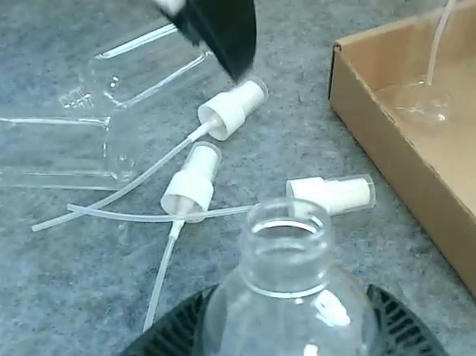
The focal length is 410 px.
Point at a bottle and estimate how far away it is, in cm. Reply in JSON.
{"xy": [291, 344], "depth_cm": 10.1}
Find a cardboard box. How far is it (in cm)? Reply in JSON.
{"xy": [472, 178], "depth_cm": 22.1}
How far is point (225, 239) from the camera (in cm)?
20.6
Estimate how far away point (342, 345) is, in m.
0.101
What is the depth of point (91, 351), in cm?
17.7
